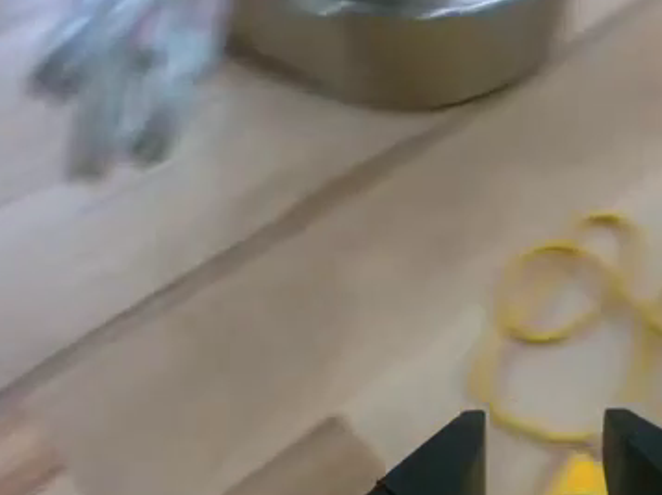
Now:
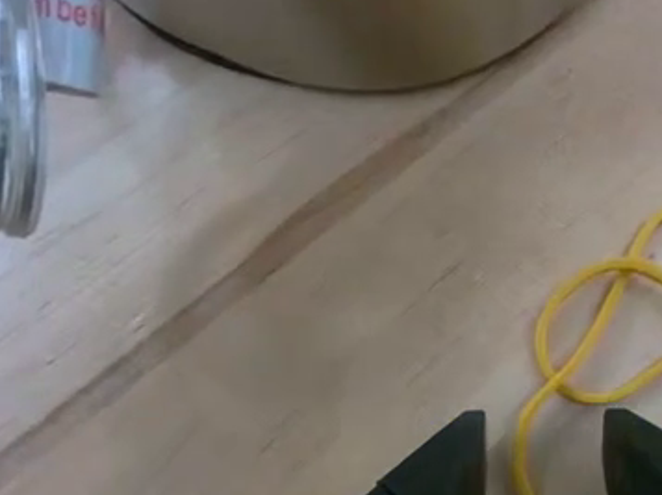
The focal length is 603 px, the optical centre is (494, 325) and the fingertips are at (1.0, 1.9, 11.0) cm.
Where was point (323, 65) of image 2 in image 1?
[349, 79]
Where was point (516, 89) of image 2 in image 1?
[482, 120]
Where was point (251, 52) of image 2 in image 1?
[304, 61]
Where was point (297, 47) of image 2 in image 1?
[334, 62]
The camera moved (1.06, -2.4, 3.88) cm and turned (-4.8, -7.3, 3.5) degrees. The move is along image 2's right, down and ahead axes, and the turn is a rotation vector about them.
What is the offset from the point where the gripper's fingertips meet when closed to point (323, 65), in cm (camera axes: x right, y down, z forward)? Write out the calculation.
Match in image 1: (349, 79)
Lens distortion: small
Without the rotation = (349, 79) rotated by (4.8, 7.3, -3.5) degrees = (408, 32)
Disparity in x = 408 − 323 = 85 px
Pixels from centre = 408 − 494 = -86 px
Depth = (focal length × move right − pixels from centre × move ahead) / disparity = (603 × 1.06 − (-86) × 3.88) / 85 = (639.18 − (-333.68)) / 85 = 972.86 / 85 = 11.4 cm
Right of the camera = (x − centre x) × depth / focal length = (323 − 494) × 11.4 / 603 = -3.2 cm
Down from the camera = (y − centre y) × depth / focal length = (65 − 325) × 11.4 / 603 = -4.9 cm
From the fingertips = (right, down, depth) − fingertips = (-3.2, -4.9, 11.4) − (1.0, 1.9, 11.0) = (-4.2, -6.8, 0.4) cm
Would the fingertips close on that exact spot? no
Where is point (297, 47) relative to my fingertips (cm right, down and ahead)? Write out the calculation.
Match in image 1: (334, 62)
Lens distortion: small
Without the rotation = (334, 62) rotated by (4.8, 7.3, -3.5) degrees = (392, 16)
Disparity in x = 392 − 297 = 95 px
Pixels from centre = 392 − 494 = -102 px
Depth = (focal length × move right − pixels from centre × move ahead) / disparity = (603 × 1.06 − (-102) × 3.88) / 95 = (639.18 − (-395.76)) / 95 = 1034.94 / 95 = 10.9 cm
Right of the camera = (x − centre x) × depth / focal length = (297 − 494) × 10.9 / 603 = -3.6 cm
Down from the camera = (y − centre y) × depth / focal length = (47 − 325) × 10.9 / 603 = -5.0 cm
From the fingertips = (right, down, depth) − fingertips = (-3.6, -5.0, 10.9) − (1.0, 1.9, 11.0) = (-4.6, -6.9, -0.1) cm
Would the fingertips close on that exact spot? no
